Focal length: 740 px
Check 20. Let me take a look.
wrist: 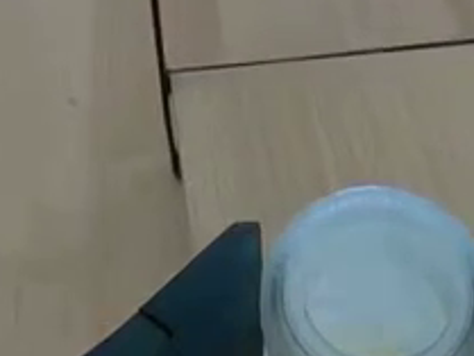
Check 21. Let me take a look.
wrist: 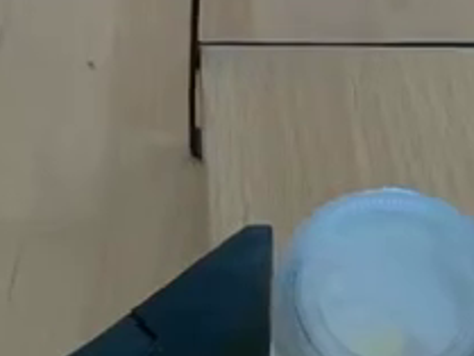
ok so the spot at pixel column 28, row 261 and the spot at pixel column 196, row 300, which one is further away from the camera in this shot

The spot at pixel column 28, row 261

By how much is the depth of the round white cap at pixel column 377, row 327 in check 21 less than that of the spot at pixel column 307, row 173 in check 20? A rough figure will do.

96 millimeters

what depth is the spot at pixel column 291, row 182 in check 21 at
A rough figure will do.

~176 millimeters

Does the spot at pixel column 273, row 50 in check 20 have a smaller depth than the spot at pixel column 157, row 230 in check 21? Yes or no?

No

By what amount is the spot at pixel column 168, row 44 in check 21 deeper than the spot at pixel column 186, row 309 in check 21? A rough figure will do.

~177 millimeters

